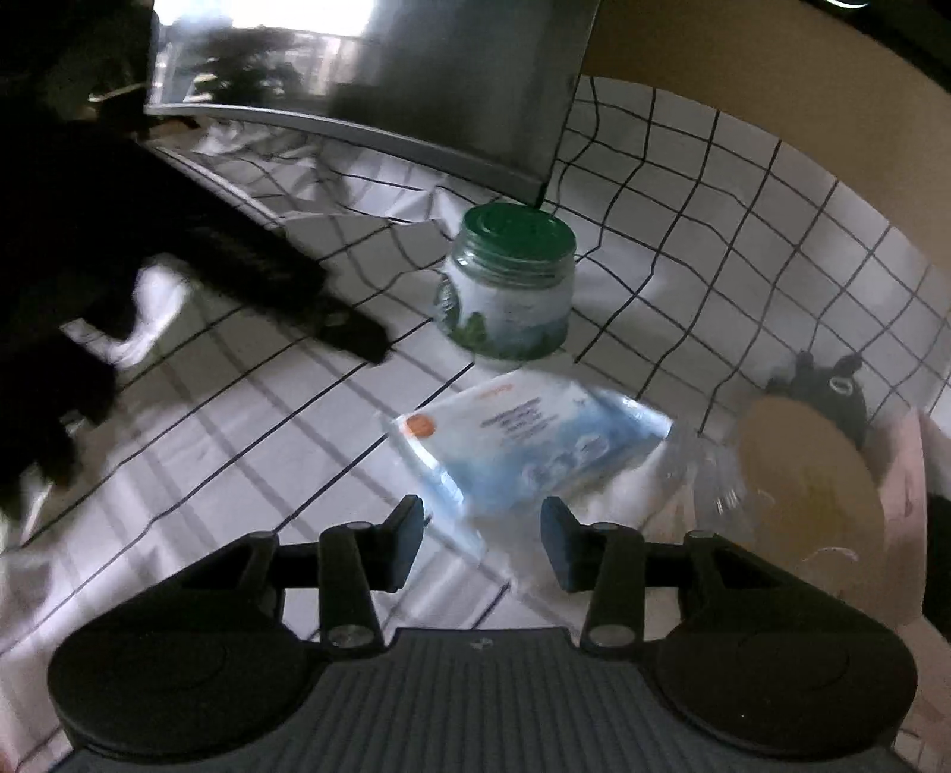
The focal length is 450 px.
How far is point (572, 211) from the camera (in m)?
0.325
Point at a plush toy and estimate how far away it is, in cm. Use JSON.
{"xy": [830, 387], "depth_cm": 21.6}
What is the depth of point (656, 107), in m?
0.266
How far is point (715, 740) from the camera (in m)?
0.034
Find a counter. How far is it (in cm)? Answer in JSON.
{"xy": [249, 417], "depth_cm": 19.9}
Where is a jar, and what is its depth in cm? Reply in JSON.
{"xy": [509, 286], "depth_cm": 23.5}
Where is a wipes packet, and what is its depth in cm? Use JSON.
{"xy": [523, 443], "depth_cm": 21.9}
